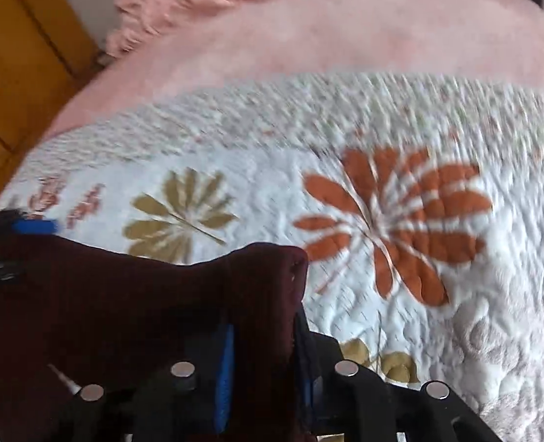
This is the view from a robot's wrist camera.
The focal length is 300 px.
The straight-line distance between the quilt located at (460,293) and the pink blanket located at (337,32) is 518 mm.
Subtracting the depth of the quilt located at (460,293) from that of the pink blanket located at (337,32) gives 319 mm.
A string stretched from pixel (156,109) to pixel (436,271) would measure 508 mm.
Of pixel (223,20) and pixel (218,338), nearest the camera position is pixel (218,338).
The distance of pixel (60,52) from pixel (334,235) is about 2434 mm.
